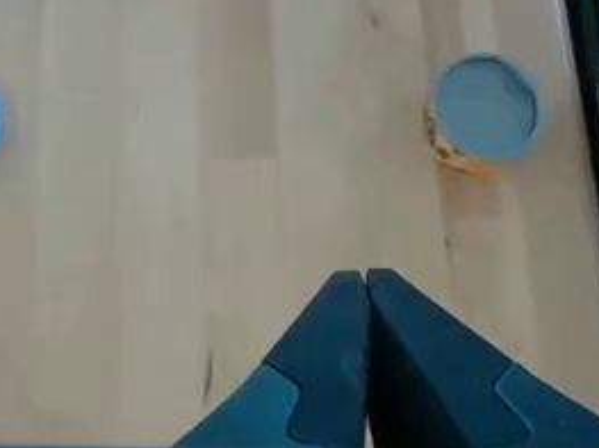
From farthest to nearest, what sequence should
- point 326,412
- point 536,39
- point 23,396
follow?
point 536,39, point 23,396, point 326,412

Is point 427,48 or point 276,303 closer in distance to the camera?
point 276,303

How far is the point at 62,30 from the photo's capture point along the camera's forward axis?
0.446 metres

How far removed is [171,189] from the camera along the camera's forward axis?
1.412 feet

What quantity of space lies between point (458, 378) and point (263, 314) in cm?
35.1

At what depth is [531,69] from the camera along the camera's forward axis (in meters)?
0.463

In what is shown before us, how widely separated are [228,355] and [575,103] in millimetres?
263

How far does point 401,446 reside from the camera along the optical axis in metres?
0.082

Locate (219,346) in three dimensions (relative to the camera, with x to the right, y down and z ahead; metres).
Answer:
(-0.044, 0.068, 0.414)

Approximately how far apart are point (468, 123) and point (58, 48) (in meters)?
0.250

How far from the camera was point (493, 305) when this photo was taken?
16.89 inches

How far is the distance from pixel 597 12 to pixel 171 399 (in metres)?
0.356

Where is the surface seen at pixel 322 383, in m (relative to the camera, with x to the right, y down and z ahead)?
(0.002, 0.015, 0.071)

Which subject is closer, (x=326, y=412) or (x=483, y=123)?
(x=326, y=412)

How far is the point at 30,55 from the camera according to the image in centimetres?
44.2

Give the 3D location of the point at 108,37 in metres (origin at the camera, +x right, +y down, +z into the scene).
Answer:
(-0.119, -0.116, 0.448)

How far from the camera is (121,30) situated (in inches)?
17.67

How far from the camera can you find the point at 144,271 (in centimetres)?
42.0

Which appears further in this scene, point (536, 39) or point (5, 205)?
point (536, 39)

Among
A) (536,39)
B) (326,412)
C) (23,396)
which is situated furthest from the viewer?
(536,39)

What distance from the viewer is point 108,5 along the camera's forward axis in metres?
0.452

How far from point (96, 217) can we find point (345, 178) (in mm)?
146

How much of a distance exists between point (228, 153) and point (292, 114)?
46mm
